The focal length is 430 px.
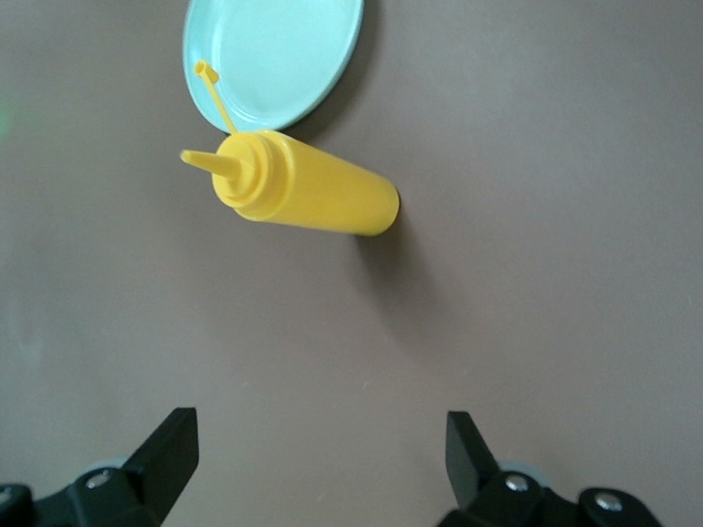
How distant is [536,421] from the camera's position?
277mm

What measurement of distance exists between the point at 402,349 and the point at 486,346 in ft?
0.20

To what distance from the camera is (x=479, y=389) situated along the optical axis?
294mm

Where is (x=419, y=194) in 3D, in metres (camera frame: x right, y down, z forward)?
(0.049, -0.053, 0.320)

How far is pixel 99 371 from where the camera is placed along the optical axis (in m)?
0.52

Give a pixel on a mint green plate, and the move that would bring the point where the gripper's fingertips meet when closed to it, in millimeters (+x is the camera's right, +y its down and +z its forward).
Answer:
(275, 55), offset (-61, -251, 221)

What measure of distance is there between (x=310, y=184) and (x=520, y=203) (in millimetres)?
148

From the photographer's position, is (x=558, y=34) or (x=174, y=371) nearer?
(x=558, y=34)

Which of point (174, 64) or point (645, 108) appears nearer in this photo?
point (645, 108)

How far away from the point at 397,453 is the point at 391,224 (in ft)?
0.58

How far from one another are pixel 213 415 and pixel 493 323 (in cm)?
29.2

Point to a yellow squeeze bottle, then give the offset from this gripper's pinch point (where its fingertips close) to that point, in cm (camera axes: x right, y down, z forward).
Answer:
(308, 192), offset (-1.4, -9.8, 6.1)

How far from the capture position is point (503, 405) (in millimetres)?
287

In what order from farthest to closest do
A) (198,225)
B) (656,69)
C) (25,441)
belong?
(25,441) → (198,225) → (656,69)

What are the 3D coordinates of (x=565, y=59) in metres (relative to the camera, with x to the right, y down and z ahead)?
(0.137, -0.134, 0.274)

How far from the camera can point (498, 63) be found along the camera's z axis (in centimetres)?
29.4

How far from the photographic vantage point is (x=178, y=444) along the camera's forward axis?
134 mm

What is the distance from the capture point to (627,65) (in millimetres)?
257

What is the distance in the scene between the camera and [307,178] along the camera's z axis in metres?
0.22
